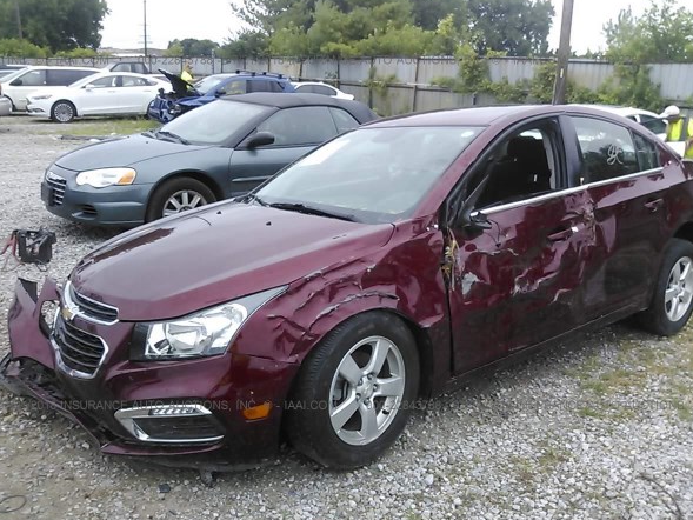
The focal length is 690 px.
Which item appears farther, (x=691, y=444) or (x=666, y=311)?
(x=666, y=311)

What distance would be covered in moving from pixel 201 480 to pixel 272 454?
37 cm

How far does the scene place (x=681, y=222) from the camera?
15.3ft

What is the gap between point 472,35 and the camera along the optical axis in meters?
26.2

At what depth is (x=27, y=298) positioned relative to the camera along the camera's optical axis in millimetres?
3815

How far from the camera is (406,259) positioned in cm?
320

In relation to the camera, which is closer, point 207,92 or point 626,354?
point 626,354

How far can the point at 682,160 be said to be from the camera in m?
4.89

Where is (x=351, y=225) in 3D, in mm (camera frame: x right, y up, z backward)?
(23, 169, -3341)

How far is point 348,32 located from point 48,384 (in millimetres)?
28562

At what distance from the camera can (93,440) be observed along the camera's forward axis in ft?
9.87

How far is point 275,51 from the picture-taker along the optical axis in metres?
33.5

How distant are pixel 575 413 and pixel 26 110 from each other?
22051mm

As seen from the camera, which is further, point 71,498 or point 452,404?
point 452,404

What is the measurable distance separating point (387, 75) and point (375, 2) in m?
11.7

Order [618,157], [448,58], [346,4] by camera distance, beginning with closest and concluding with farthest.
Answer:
[618,157]
[448,58]
[346,4]

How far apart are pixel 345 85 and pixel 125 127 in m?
10.3

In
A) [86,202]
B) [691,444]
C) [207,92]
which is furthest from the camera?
[207,92]

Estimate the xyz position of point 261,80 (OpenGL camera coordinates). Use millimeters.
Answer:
(-2182, 4625, -17766)

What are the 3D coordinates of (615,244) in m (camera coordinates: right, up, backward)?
(1.64, 0.10, -4.15)

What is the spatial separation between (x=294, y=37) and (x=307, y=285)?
2976cm

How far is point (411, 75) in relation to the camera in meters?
22.9

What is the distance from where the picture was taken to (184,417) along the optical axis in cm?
281
